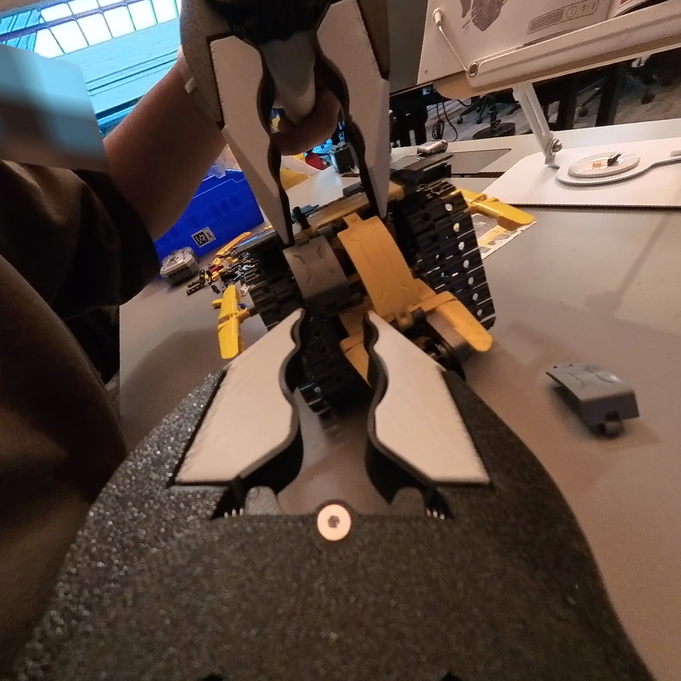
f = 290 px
1. Tell me which of the surface at x=245, y=295 and the surface at x=621, y=405 sits nearer to the lens.
Options: the surface at x=245, y=295 | the surface at x=621, y=405
the surface at x=621, y=405
2. Find the depth of the surface at x=498, y=154.
Options: 30.7 inches | 19.4 inches
19.4 inches
3. Can you estimate how far the surface at x=621, y=405 is from the surface at x=370, y=277?
Options: 8.3 inches | 5.7 inches
5.7 inches
4. quick q: the surface at x=370, y=277 under 13 inches from the cam?
Options: Yes | No
Yes
5. Has the surface at x=649, y=51 got more than 3.8 inches of space between it and the camera?
Options: Yes | No
Yes
